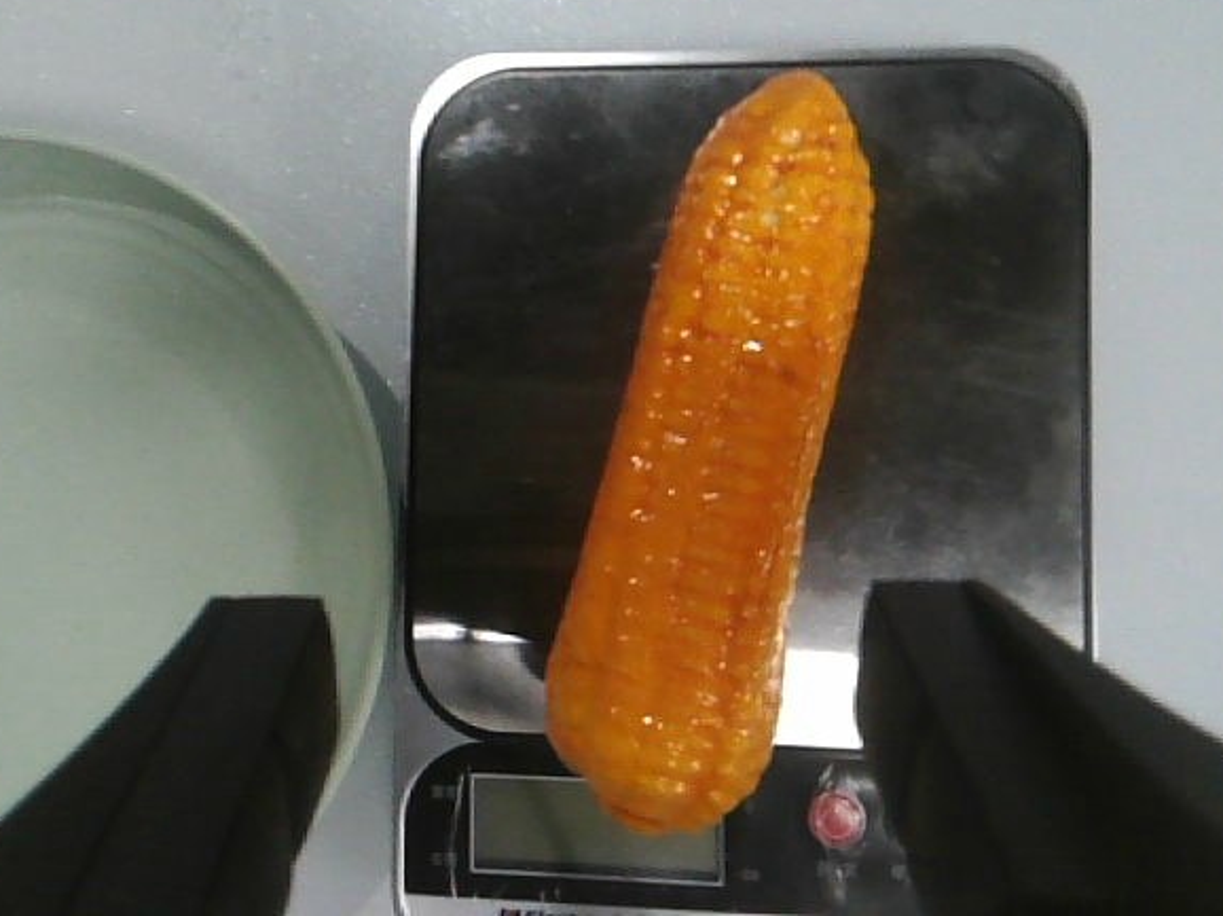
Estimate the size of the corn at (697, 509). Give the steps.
Physical span ≈ 13.3 cm
Edge pixels: (636, 828), (782, 74)
Span in pixels = √((782 − 636)² + (828 − 74)²) = 768 px
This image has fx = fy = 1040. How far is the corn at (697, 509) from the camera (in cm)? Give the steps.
Distance from the camera = focal length × physical span ÷ span in pixels = 1040 × 13.3 ÷ 768 = 18.0 cm
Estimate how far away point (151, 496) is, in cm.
25.2
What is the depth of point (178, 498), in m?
0.252
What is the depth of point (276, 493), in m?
0.249
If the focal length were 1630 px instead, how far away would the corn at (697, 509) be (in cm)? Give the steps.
Distance from the camera = focal length × physical span ÷ span in pixels = 1630 × 13.3 ÷ 768 = 28.2 cm
